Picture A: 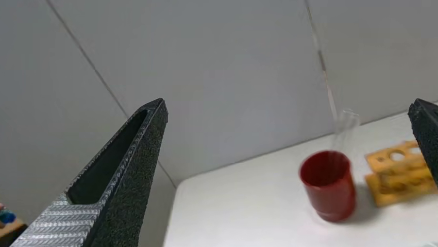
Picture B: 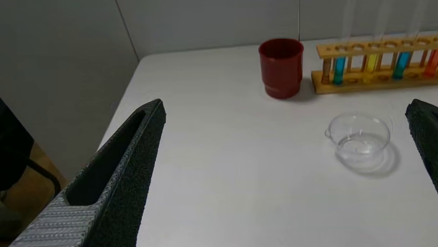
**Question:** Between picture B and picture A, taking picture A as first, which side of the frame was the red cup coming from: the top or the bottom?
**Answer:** The bottom.

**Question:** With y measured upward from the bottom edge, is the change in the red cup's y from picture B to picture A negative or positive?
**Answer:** Negative.

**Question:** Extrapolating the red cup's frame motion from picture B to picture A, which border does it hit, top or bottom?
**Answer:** Bottom.

